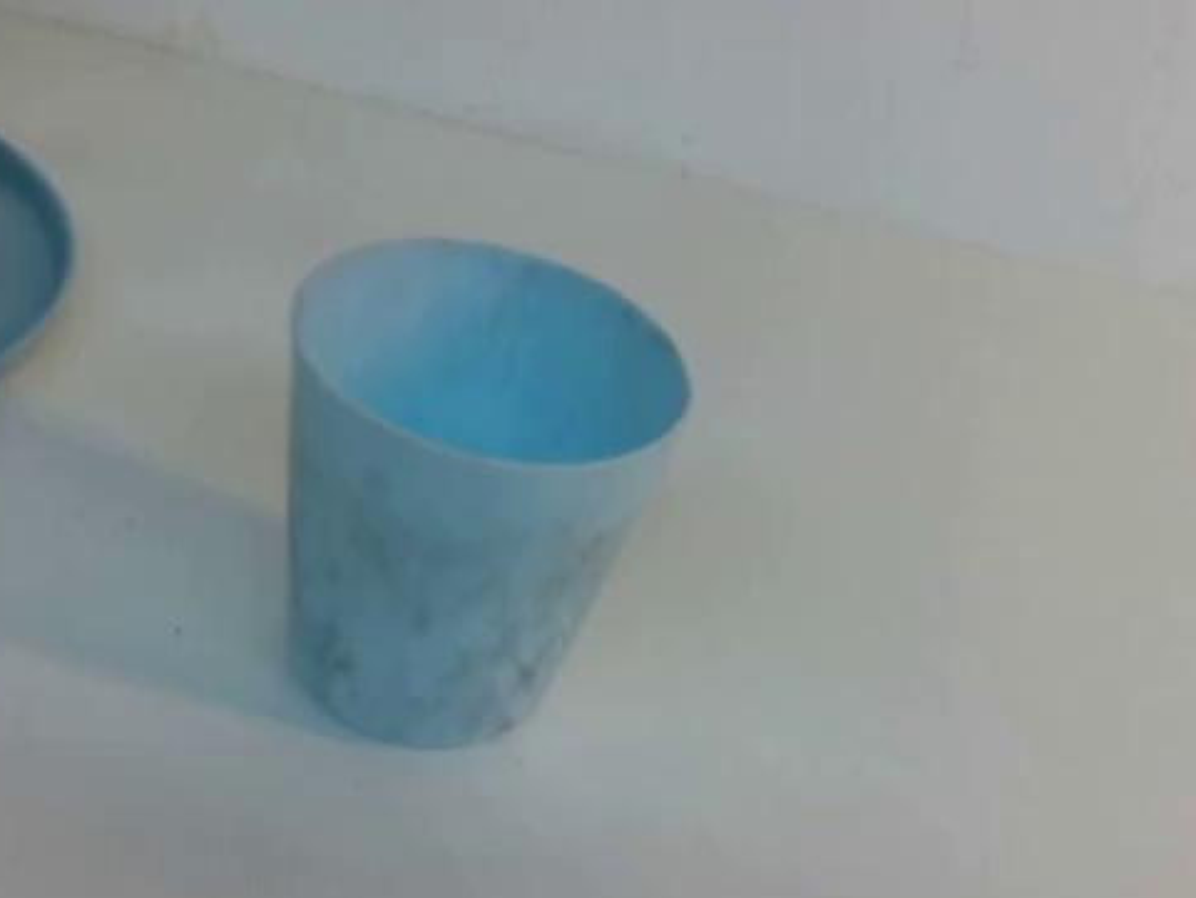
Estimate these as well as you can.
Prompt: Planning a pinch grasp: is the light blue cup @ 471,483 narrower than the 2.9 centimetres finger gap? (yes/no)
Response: No

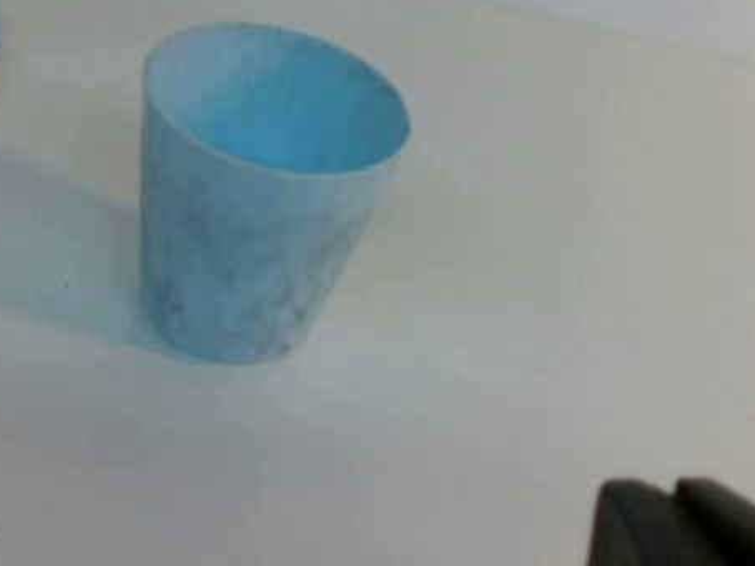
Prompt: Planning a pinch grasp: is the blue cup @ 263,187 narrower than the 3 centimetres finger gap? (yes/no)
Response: No

